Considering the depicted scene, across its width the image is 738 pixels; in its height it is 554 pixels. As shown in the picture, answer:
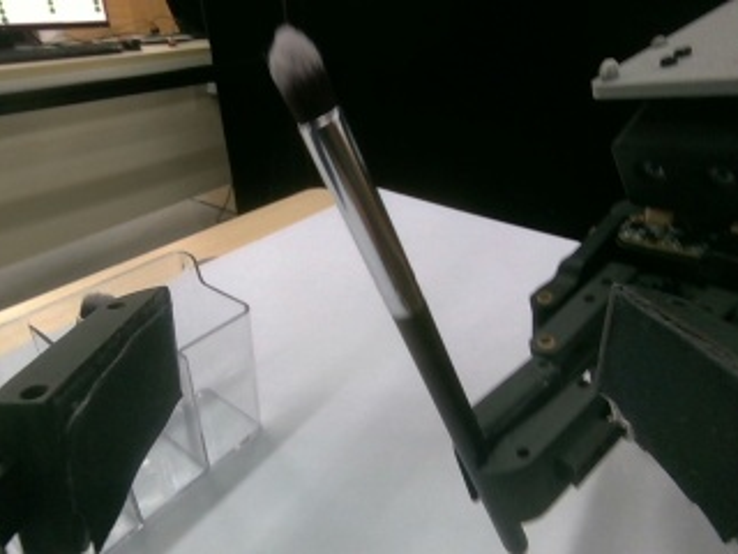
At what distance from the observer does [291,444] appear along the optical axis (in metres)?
0.286

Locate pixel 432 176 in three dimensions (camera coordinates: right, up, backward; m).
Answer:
(0.157, 0.252, -1.271)

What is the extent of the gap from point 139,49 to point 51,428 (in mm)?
1800

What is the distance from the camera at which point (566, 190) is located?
1.059 meters

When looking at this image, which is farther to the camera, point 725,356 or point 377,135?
point 377,135

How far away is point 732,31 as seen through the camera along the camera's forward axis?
0.150m

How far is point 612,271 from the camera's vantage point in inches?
6.88

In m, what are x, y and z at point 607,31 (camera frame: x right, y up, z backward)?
(0.431, 0.445, -0.927)

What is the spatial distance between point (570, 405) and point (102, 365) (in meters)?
0.111

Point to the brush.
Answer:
[367,243]

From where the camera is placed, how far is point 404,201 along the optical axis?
61.3 centimetres

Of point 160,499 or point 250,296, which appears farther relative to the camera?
point 250,296

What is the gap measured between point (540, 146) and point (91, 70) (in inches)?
45.48

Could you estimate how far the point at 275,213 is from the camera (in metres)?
0.630

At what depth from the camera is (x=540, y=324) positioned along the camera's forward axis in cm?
17.1

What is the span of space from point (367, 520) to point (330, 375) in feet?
0.362

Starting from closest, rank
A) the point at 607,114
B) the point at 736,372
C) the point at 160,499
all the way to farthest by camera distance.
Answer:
the point at 736,372, the point at 160,499, the point at 607,114

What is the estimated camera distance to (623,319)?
92 mm
